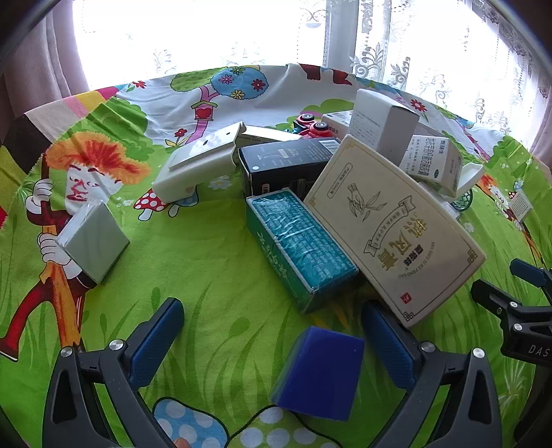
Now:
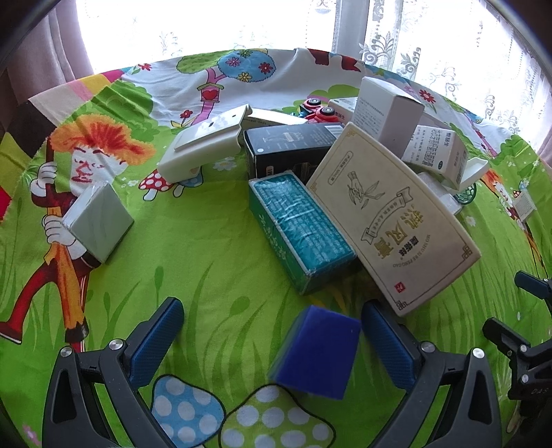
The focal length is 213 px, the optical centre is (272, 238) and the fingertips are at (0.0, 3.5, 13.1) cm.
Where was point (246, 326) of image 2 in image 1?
[247, 347]
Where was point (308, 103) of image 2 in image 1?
[302, 119]
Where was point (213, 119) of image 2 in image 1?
[207, 137]
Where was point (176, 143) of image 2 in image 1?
[171, 161]
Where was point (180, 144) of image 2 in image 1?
[175, 162]
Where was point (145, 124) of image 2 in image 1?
[139, 143]
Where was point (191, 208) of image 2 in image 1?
[187, 228]
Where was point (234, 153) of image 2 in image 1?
[228, 172]
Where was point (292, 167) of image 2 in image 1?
[288, 184]
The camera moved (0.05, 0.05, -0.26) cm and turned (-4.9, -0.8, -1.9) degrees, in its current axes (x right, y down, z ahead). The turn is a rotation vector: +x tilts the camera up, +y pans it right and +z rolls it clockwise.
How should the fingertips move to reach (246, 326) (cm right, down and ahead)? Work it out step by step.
Same point in image 1: (247, 347)
Lens distortion: too large to triangulate
Estimated depth: about 10.6 cm
Right of the camera: about -1.4 cm
Down from the camera: about 4.7 cm
Offset = (right, down, depth) - fingertips = (-1.4, 4.7, 10.6) - (0.0, 3.5, 13.1) = (-1.4, 1.2, -2.5) cm
Between the fingers? maybe
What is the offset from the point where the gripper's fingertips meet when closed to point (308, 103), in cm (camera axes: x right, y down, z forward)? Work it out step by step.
Same point in image 1: (302, 119)
Lens distortion: too large to triangulate
Estimated depth: about 19.2 cm
Right of the camera: about 3.9 cm
Down from the camera: about -14.3 cm
Offset = (right, down, depth) - fingertips = (3.9, -14.3, 19.2) - (0.0, 3.5, 13.1) = (3.9, -17.8, 6.1) cm
Between the fingers? no
